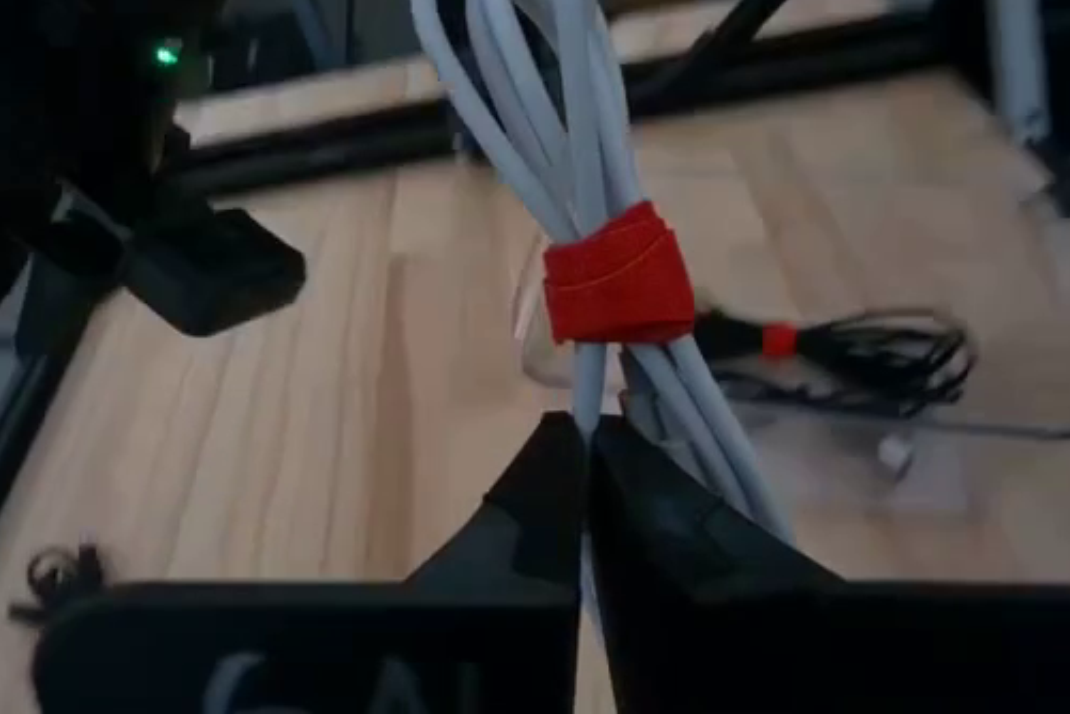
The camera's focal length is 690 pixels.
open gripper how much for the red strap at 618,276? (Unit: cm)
Around 2.0 cm, I'd say.
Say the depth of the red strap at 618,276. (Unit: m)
Somewhere near 0.096 m.
